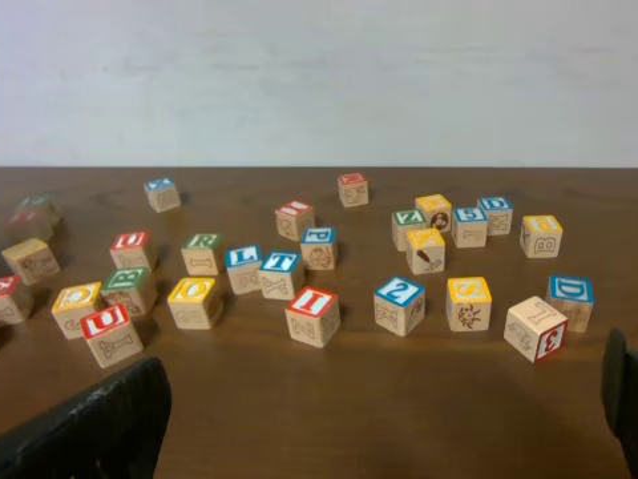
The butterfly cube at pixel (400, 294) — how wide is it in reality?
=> Around 4.1 cm, I'd say.
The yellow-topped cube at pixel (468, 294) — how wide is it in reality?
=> Around 3.3 cm, I'd say.
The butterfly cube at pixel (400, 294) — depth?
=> 32.9 cm from the camera.
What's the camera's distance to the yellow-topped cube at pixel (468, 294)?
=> About 32.6 cm.
